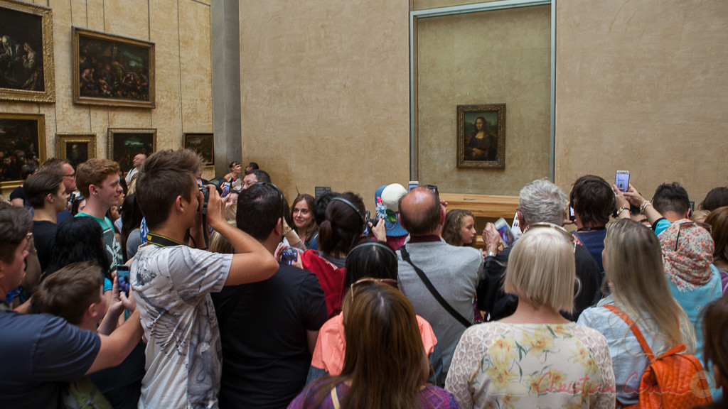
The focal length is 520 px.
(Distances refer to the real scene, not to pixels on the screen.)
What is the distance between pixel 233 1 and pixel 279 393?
13673 mm

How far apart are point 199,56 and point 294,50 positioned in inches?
228

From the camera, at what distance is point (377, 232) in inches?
164

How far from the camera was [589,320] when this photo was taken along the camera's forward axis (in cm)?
256

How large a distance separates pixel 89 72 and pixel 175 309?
12.7m

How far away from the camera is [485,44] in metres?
10.5

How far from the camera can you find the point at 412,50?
33.7 ft

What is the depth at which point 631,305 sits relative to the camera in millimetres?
2494

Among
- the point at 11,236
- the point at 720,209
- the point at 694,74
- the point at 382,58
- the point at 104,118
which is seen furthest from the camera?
the point at 104,118

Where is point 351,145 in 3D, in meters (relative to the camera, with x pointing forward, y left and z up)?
(10.86, 0.26, 1.21)

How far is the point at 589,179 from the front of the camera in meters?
4.12

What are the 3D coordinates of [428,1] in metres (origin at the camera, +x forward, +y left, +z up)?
(10.66, -1.31, 4.14)

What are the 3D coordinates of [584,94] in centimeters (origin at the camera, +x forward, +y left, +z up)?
(890, -375, 186)

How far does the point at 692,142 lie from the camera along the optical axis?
27.4 feet

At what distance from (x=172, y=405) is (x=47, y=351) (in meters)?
0.62

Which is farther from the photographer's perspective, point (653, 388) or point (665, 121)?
point (665, 121)

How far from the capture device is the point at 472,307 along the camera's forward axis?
316 cm

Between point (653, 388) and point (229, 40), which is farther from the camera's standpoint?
point (229, 40)

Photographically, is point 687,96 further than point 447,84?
No

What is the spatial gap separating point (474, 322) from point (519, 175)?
7.69 m

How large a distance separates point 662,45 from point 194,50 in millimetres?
12285

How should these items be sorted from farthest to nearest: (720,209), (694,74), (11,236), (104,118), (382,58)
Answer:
(104,118) > (382,58) > (694,74) > (720,209) > (11,236)

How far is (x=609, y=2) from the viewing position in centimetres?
862
